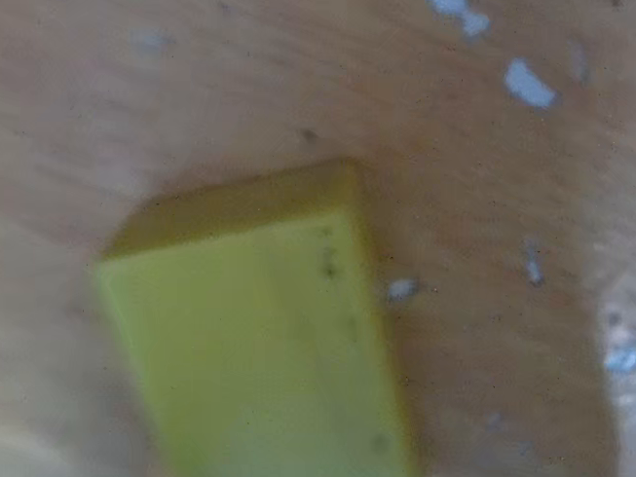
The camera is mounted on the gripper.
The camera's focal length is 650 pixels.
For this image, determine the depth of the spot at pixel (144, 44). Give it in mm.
75
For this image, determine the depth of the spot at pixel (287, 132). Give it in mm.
78
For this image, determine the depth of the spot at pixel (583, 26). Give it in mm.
70
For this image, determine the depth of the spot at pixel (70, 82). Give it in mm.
77
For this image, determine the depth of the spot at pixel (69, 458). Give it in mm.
101
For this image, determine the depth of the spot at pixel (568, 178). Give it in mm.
78
